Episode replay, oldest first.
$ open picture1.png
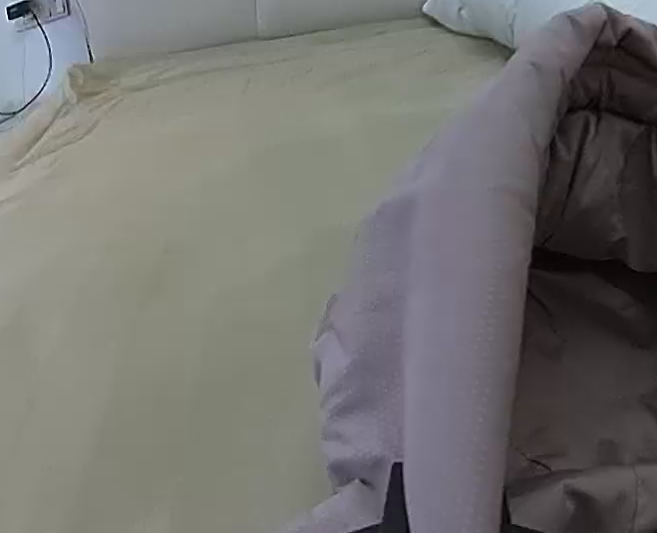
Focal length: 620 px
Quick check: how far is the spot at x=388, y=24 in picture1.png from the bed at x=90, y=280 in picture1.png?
The distance of the spot at x=388, y=24 in picture1.png from the bed at x=90, y=280 in picture1.png is about 1.12 meters.
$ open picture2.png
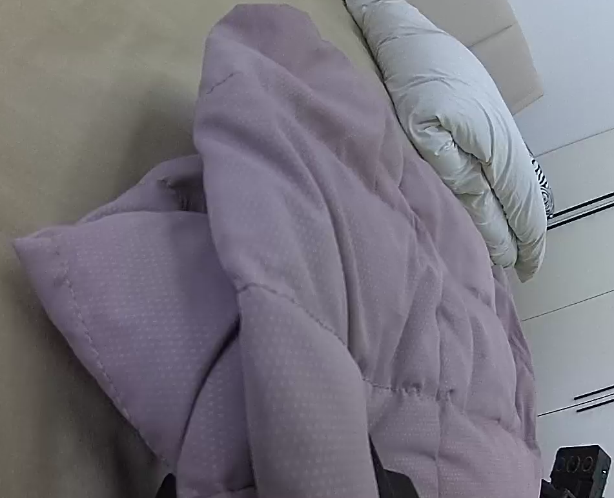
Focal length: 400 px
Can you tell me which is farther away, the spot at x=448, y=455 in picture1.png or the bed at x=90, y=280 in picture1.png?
When the spot at x=448, y=455 in picture1.png and the bed at x=90, y=280 in picture1.png are compared by camera distance, the farther is the bed at x=90, y=280 in picture1.png.
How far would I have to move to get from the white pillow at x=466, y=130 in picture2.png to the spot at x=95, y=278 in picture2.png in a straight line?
The distance of the white pillow at x=466, y=130 in picture2.png from the spot at x=95, y=278 in picture2.png is about 0.87 meters.
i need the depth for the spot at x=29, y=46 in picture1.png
The distance from the camera to the spot at x=29, y=46 in picture1.png comes out to 1.57 meters.
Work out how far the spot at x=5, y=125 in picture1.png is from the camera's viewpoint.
The distance between the lens and the spot at x=5, y=125 in picture1.png is 1.47 meters.
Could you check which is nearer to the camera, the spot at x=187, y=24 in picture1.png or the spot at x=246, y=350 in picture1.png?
From the camera's viewpoint, the closer of the spot at x=187, y=24 in picture1.png and the spot at x=246, y=350 in picture1.png is the spot at x=246, y=350 in picture1.png.
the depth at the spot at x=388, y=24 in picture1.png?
The distance from the camera to the spot at x=388, y=24 in picture1.png is 1.40 meters.
